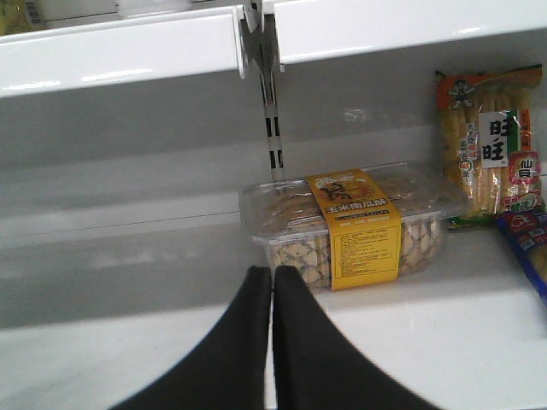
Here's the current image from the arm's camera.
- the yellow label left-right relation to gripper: right
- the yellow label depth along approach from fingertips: 28.4 centimetres
